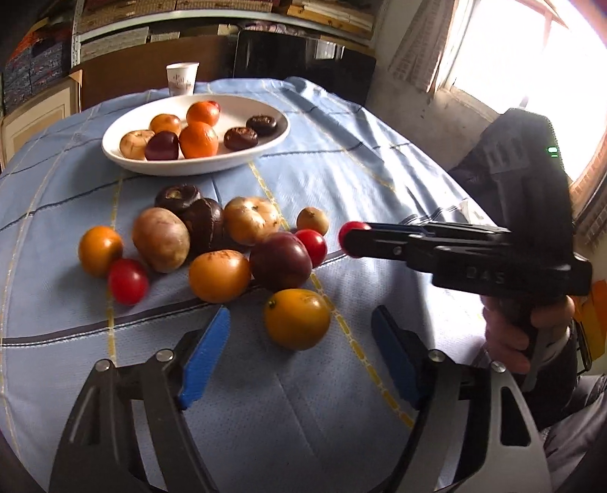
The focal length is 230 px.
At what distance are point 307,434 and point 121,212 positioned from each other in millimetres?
230

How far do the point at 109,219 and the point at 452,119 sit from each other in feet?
5.200

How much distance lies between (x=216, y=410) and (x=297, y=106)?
0.525m

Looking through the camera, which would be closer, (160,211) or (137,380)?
(137,380)

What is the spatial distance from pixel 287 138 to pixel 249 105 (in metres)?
0.097

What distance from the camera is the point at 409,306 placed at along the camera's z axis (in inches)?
6.63

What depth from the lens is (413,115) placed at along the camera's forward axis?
4.001ft

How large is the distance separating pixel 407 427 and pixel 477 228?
0.489ft

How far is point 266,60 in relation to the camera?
929 millimetres

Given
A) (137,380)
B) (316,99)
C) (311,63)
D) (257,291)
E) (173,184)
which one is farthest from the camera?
(311,63)

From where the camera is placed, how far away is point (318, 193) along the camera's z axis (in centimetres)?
24.5

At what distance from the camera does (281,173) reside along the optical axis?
25.5 centimetres

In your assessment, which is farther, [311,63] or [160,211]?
[311,63]

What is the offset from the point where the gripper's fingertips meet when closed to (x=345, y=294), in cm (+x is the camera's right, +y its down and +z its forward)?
(3.4, -0.2, 4.0)

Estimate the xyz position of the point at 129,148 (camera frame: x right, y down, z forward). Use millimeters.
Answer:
(-181, -108, 181)

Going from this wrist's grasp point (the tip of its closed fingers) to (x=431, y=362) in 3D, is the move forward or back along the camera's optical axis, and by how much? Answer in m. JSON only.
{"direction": "back", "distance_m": 0.066}

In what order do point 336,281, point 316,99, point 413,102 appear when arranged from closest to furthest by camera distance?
point 336,281 < point 316,99 < point 413,102

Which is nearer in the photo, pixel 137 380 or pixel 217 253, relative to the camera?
pixel 137 380

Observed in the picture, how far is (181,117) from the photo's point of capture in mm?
296

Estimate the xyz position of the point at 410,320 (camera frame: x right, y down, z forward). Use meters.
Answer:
(0.085, 0.054, 0.159)

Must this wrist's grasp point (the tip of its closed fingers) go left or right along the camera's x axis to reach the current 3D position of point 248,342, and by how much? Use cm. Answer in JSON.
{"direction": "left", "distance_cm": 3.1}

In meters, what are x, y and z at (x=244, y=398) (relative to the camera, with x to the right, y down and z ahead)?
(-0.031, 0.083, 0.109)

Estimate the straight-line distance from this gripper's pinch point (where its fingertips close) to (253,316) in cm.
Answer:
3.4

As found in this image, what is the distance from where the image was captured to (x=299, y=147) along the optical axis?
1.005ft

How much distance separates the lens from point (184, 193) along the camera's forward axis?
173 mm

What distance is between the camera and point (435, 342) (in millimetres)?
149

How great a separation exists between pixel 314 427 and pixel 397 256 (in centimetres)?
11.0
